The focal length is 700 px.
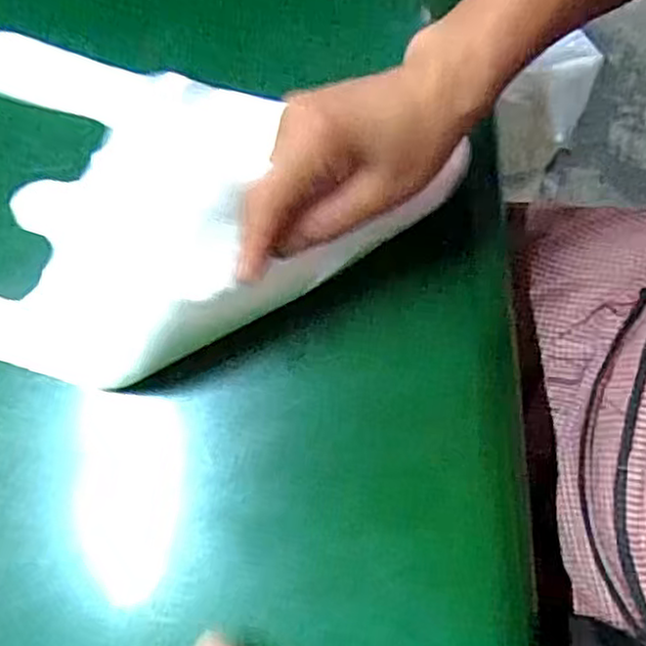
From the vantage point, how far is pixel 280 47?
0.678 meters

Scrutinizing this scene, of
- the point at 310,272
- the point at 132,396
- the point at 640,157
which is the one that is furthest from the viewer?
the point at 640,157

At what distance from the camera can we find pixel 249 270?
1.108ft

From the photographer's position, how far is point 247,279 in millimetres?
340

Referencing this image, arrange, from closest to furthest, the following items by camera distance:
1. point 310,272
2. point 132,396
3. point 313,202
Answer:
point 313,202 → point 310,272 → point 132,396

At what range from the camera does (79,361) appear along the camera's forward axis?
1.318 ft

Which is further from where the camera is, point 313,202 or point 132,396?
point 132,396

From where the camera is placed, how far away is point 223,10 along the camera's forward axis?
0.656 meters

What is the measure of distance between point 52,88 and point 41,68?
0.60 inches

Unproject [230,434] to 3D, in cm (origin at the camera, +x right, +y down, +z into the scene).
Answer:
(-5.2, 6.3, 39.1)

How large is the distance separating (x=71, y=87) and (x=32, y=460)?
23.7cm

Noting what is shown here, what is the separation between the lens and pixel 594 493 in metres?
0.429

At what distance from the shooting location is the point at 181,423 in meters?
0.395

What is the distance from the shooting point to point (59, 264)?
0.422 metres

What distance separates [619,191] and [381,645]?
0.996 metres

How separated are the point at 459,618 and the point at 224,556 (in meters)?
0.130

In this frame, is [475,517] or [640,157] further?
[640,157]

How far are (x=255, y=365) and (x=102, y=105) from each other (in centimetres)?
19.8

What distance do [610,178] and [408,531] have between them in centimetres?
95.2

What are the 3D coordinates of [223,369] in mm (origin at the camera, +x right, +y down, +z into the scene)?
(-58, 28, 405)

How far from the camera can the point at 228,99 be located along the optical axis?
0.433m

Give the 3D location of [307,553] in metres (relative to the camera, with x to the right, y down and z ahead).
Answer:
(-0.008, 0.122, 0.365)
